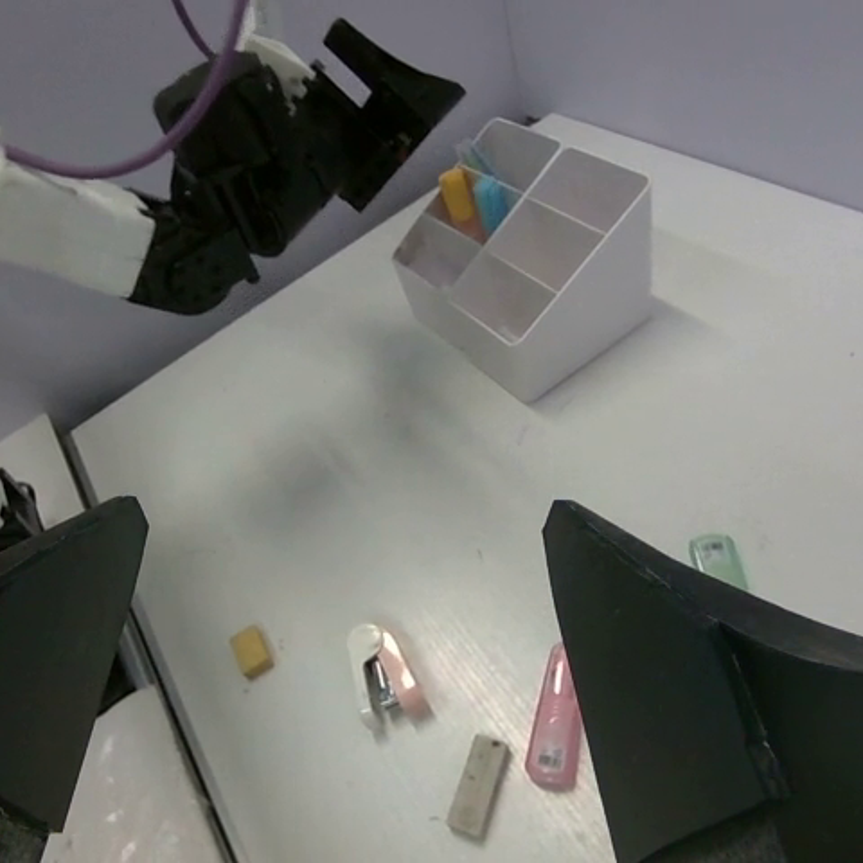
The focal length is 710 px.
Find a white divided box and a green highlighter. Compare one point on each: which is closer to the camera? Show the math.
White divided box: pixel (534, 301), depth ≈ 56.6 cm
Green highlighter: pixel (714, 549), depth ≈ 45.1 cm
Comparison: 45.1 < 56.6
Closer: green highlighter
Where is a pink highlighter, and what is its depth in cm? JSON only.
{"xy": [554, 747], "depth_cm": 41.2}
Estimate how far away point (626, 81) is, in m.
0.743
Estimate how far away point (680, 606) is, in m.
0.088
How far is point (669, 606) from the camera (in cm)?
8.9
